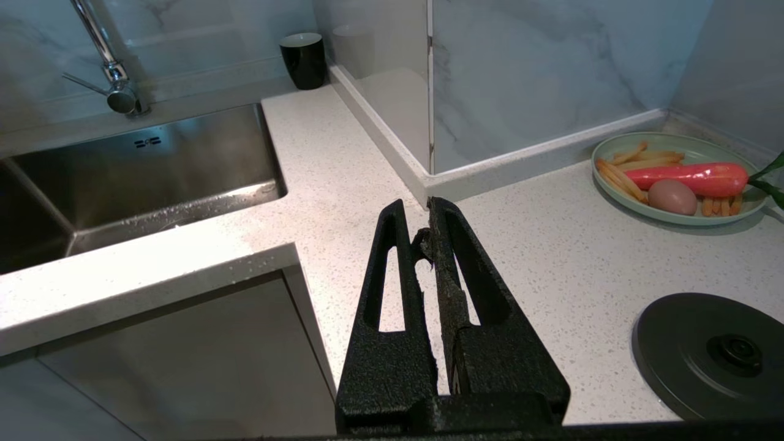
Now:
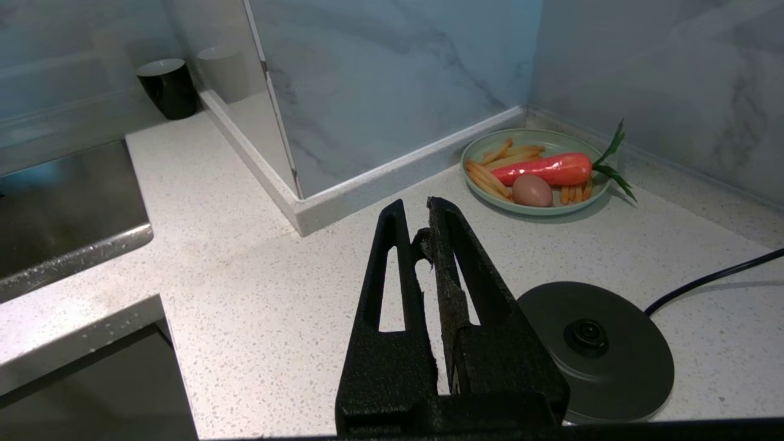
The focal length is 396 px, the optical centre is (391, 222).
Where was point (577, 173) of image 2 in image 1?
[729, 184]
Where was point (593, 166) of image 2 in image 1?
[748, 180]
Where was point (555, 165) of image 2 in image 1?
[702, 174]
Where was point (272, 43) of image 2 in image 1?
[442, 20]
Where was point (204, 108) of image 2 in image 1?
[332, 81]
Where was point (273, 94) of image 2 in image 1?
[431, 69]
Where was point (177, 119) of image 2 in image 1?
[306, 90]
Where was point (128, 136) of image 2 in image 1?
[264, 100]
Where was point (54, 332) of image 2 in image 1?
[209, 261]
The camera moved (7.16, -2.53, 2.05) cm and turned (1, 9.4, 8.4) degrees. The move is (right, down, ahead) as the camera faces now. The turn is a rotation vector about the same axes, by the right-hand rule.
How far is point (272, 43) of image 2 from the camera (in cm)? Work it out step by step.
Same point in image 1: (442, 20)
Lens distortion: small
Corrected for the turn = (442, 20) rotated by (-1, -9.4, -8.4) degrees = (348, 28)
Disparity in x = 348 - 272 = 76 px
Pixels from centre = 348 - 391 = -43 px
Depth = (focal length * move right - pixels from centre * move ahead) / disparity = (396 * 7.16 - (-43) * 2.05) / 76 = (2835.36 - (-88.15)) / 76 = 2923.51 / 76 = 38.5 cm
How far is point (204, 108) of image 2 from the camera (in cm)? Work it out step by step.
Same point in image 1: (332, 81)
Lens distortion: small
Corrected for the turn = (332, 81) rotated by (-1, -9.4, -8.4) degrees = (243, 98)
Disparity in x = 243 - 204 = 39 px
Pixels from centre = 243 - 391 = -148 px
Depth = (focal length * move right - pixels from centre * move ahead) / disparity = (396 * 7.16 - (-148) * 2.05) / 39 = (2835.36 - (-303.4)) / 39 = 3138.76 / 39 = 80.5 cm
